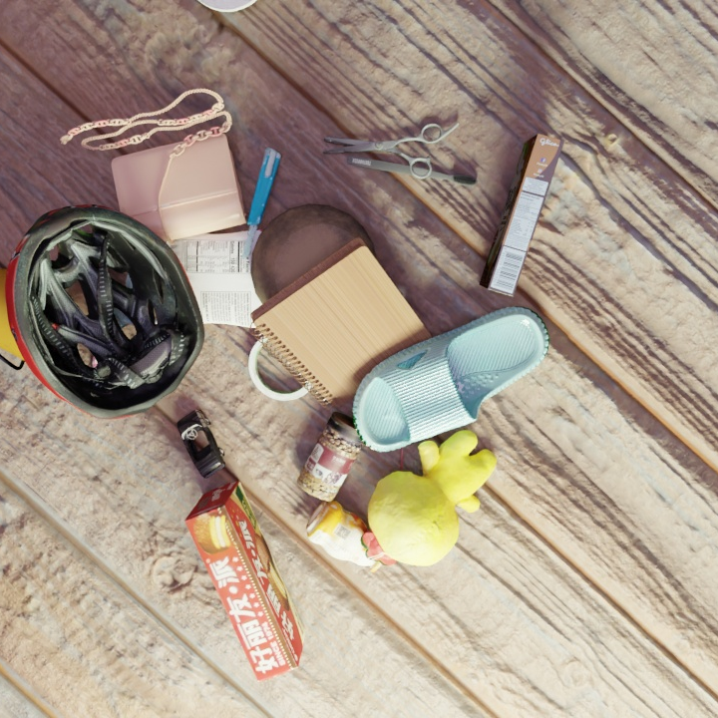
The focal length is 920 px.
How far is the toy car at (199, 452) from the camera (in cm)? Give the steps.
Edge pixels: (187, 413), (215, 472)
Real size ~ 8.6 cm
Size in pixels = sqrt((215 - 187)**2 + (472 - 413)**2) = 65 px
Distance from the camera = focal length * real size / size in pixels = 920 * 8.6 / 65 = 121.7 cm
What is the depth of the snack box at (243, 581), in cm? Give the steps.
Edge pixels: (208, 491), (285, 672)
Real size ~ 25.8 cm
Size in pixels = sqrt((285 - 208)**2 + (672 - 491)**2) = 197 px
Distance from the camera = focal length * real size / size in pixels = 920 * 25.8 / 197 = 120.5 cm
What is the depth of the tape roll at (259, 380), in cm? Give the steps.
Edge pixels: (252, 345), (301, 397)
Real size ~ 9.4 cm
Size in pixels = sqrt((301 - 252)**2 + (397 - 345)**2) = 71 px
Distance from the camera = focal length * real size / size in pixels = 920 * 9.4 / 71 = 121.8 cm
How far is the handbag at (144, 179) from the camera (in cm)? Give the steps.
Edge pixels: (61, 143), (218, 93)
Real size ~ 19.9 cm
Size in pixels = sqrt((218 - 61)**2 + (143 - 93)**2) = 165 px
Distance from the camera = focal length * real size / size in pixels = 920 * 19.9 / 165 = 111.0 cm
